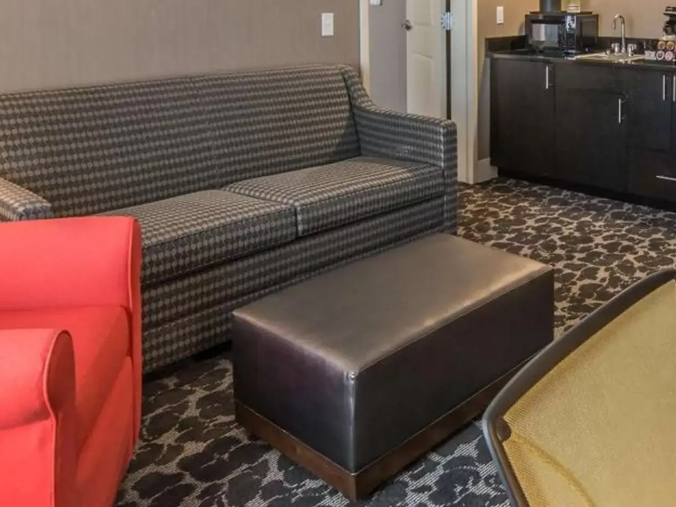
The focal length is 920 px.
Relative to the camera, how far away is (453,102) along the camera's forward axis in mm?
5891

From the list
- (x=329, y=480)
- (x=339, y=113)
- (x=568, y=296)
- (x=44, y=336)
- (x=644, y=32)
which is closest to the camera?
(x=44, y=336)

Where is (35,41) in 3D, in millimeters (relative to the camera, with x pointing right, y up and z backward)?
(-1138, 816, -3756)

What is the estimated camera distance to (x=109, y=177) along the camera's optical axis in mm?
3679

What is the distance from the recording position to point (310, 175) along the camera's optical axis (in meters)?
4.00

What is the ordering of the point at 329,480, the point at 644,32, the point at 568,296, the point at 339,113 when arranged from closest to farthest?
the point at 329,480 < the point at 568,296 < the point at 339,113 < the point at 644,32

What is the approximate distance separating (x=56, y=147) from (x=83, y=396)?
177cm

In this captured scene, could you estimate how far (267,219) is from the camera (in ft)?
11.2

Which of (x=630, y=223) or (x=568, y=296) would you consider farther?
(x=630, y=223)

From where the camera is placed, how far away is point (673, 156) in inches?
192

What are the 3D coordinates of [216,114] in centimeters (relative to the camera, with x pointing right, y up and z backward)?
(-50, 59, -402)

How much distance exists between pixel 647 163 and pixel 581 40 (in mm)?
1097

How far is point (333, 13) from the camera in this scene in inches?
186

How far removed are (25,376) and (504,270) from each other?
1.52 metres

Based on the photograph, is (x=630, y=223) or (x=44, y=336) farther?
(x=630, y=223)

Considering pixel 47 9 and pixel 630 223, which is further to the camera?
pixel 630 223

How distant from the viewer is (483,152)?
5.98 meters

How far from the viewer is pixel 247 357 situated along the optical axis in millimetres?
2561

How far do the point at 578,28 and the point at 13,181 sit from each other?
3620mm

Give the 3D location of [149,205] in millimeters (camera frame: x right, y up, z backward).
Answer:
(-689, 183, -3612)

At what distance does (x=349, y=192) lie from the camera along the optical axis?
12.2 ft

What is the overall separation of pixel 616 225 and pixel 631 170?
488 millimetres

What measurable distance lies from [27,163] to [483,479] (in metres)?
2.05
